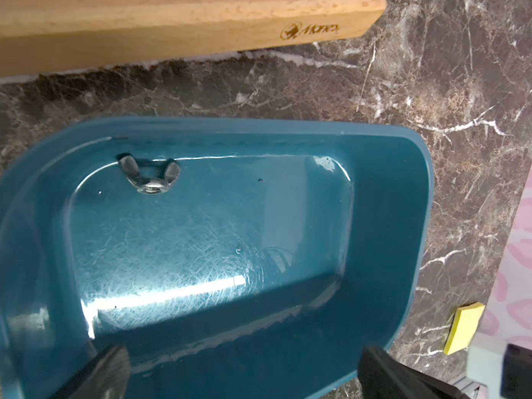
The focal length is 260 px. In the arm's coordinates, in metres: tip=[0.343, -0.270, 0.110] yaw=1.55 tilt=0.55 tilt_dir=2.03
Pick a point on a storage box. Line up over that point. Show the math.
Storage box: at (381, 222)
Where the gripper would land: (176, 264)
Gap right in the picture ~ 0.162 m
Gap up in the picture ~ 0.014 m
Picture right, in the arm's axes = (cos(yaw), sin(yaw)) = (cos(1.55), sin(1.55)) = (0.021, 1.000)
Picture up, in the arm's axes = (-sin(yaw), cos(yaw)) = (-1.000, 0.021)
Move = gap right * picture right + gap up * picture up = 0.162 * (0.021, 1.000) + 0.014 * (-1.000, 0.021) = (-0.011, 0.162) m
Target = tip + move = (0.343, -0.270) + (-0.011, 0.162) = (0.332, -0.108) m
Distance to move = sqrt((-0.011)**2 + 0.162**2) = 0.162 m
Already lined up (within 0.02 m)? 0.162 >= 0.02, so no
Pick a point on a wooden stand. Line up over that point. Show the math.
Wooden stand: at (123, 28)
Where the gripper would land: (176, 264)
Gap right in the picture ~ -0.027 m
Gap up in the picture ~ 0.107 m
Picture right, in the arm's axes = (cos(yaw), sin(yaw)) = (cos(1.55), sin(1.55)) = (0.021, 1.000)
Picture up, in the arm's axes = (-sin(yaw), cos(yaw)) = (-1.000, 0.021)
Move = gap right * picture right + gap up * picture up = -0.027 * (0.021, 1.000) + 0.107 * (-1.000, 0.021) = (-0.108, -0.025) m
Target = tip + move = (0.343, -0.270) + (-0.108, -0.025) = (0.235, -0.295) m
Distance to move = sqrt((-0.108)**2 + (-0.025)**2) = 0.111 m
Already lined up (within 0.02 m)? 0.111 >= 0.02, so no
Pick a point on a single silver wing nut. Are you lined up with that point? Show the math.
Single silver wing nut: at (151, 188)
Where the gripper would land: (176, 264)
Gap right in the picture ~ -0.014 m
Gap up in the picture ~ 0.050 m
Picture right, in the arm's axes = (cos(yaw), sin(yaw)) = (cos(1.55), sin(1.55)) = (0.021, 1.000)
Picture up, in the arm's axes = (-sin(yaw), cos(yaw)) = (-1.000, 0.021)
Move = gap right * picture right + gap up * picture up = -0.014 * (0.021, 1.000) + 0.050 * (-1.000, 0.021) = (-0.050, -0.013) m
Target = tip + move = (0.343, -0.270) + (-0.050, -0.013) = (0.293, -0.283) m
Distance to move = sqrt((-0.050)**2 + (-0.013)**2) = 0.052 m
Lined up (within 0.02 m)? 0.052 >= 0.02, so no
